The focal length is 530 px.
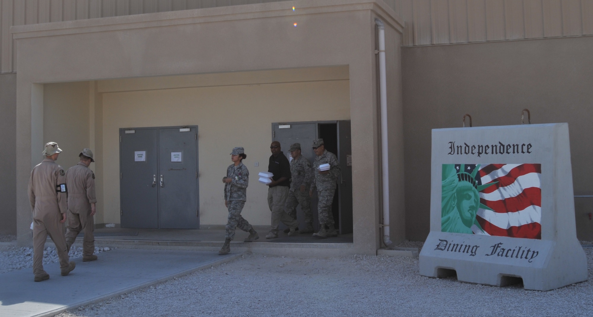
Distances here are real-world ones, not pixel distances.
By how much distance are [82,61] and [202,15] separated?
246cm

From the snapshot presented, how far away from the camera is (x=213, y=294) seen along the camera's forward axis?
6.29 m

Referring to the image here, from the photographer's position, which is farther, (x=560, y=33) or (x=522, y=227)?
(x=560, y=33)

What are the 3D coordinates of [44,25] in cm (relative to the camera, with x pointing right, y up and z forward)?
(-460, 244, 970)

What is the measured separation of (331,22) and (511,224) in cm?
417

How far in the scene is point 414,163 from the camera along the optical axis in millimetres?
9891

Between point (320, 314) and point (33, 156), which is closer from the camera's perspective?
point (320, 314)

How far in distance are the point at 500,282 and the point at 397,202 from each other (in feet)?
10.4

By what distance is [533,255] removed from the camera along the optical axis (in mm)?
6051

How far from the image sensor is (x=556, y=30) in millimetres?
9453

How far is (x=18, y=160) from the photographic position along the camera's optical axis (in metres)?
9.86

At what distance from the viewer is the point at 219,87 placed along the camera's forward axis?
11.3m

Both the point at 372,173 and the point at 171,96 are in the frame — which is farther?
the point at 171,96

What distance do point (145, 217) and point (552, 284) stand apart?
8.27m

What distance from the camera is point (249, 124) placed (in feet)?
36.4

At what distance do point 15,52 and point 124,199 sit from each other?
4016mm

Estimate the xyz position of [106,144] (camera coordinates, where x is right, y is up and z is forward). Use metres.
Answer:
(-4.26, 0.31, 11.88)

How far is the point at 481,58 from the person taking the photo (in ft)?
31.8

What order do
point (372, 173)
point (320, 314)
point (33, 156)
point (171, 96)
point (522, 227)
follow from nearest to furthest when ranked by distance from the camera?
1. point (320, 314)
2. point (522, 227)
3. point (372, 173)
4. point (33, 156)
5. point (171, 96)

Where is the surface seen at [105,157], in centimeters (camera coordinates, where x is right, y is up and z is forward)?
(-427, 1, 1188)

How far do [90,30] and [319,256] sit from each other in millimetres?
5712

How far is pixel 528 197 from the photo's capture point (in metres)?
6.32

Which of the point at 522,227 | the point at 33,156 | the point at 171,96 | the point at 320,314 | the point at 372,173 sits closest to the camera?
the point at 320,314
